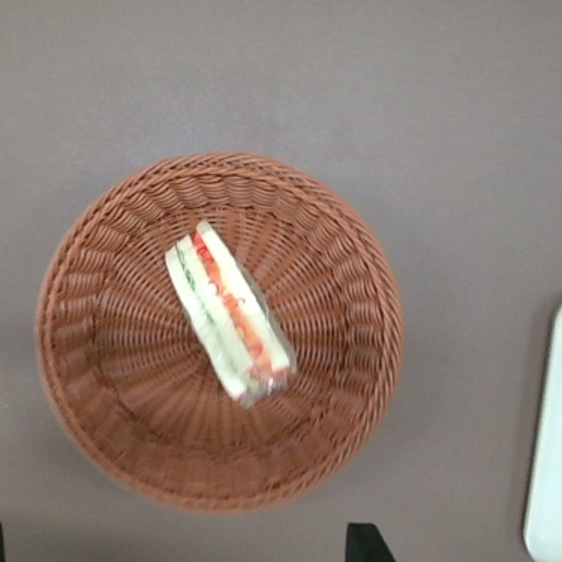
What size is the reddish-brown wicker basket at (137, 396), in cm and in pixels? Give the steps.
Physical span ≈ 28.9 cm
Edge pixels: (75, 223), (363, 440)
Apparent span = sqrt((363 - 75)^2 + (440 - 223)^2) = 361 px
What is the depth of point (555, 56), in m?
0.471
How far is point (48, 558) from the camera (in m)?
0.566
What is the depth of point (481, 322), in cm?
51.5
